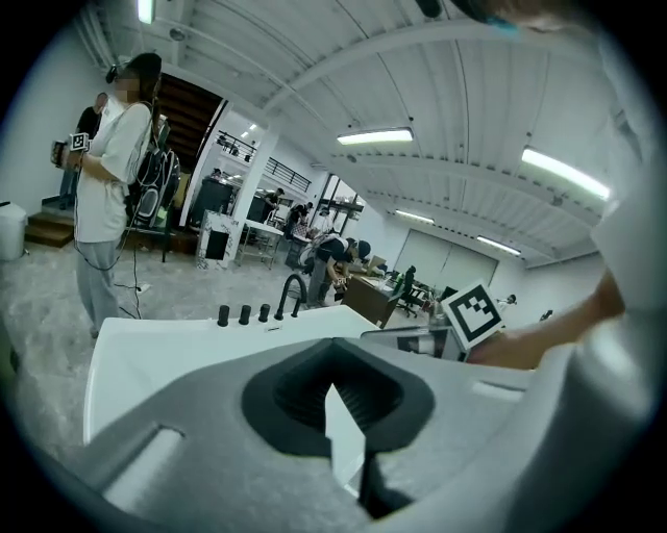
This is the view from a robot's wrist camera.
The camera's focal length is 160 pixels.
Determine the distance from pixel 354,294 to pixel 451,149. Use feet.
=> 7.9 feet.
How far is pixel 354,294 from where the picture was taken? Use feet.
=> 5.5 feet.
Of pixel 359,301 and pixel 456,183, which sits deeper in the scene?
=> Pixel 456,183.
Is pixel 322,275 less than 17 feet from the camera?
=> Yes.
From the camera, how far is pixel 257,176? Use feet.
=> 7.7 feet.
